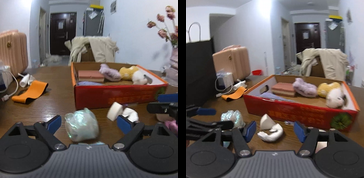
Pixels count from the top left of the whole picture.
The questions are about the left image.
> Which lies at a shorter distance from the camera: the orange strap located at 31,93 or the lilac plush located at 109,73?
Between the orange strap located at 31,93 and the lilac plush located at 109,73, the one closer to the camera is the orange strap.
> Determine the distance from the yellow plush located at 128,72 to the orange strap located at 31,93. Round it.
The yellow plush located at 128,72 and the orange strap located at 31,93 sit about 40 centimetres from each other.
> Report the point-to-point distance between the white plush located at 139,79 and the red cardboard box located at 117,96. Round it.
Measured in 3D, the distance from the white plush located at 139,79 to the red cardboard box located at 117,96 is 18 centimetres.
> I'd like the distance from the camera to the yellow plush located at 128,72. Round it.
The photo places the yellow plush located at 128,72 at a depth of 43 centimetres.
